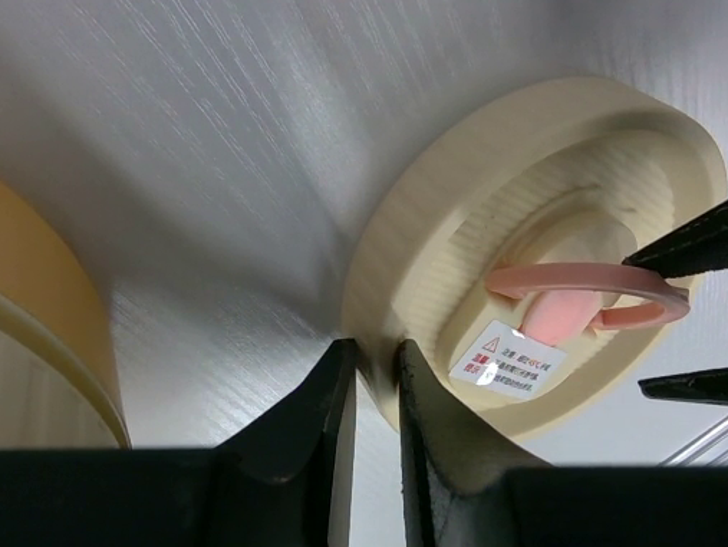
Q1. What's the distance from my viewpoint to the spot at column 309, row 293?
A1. Approximately 13.9 cm.

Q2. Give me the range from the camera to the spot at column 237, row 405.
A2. Approximately 15.1 cm.

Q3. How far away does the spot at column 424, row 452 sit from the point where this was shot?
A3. Approximately 7.6 cm.

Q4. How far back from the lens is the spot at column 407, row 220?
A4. Approximately 12.5 cm.

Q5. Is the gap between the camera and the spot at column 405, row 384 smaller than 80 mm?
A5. No.

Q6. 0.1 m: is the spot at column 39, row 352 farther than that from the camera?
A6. No.

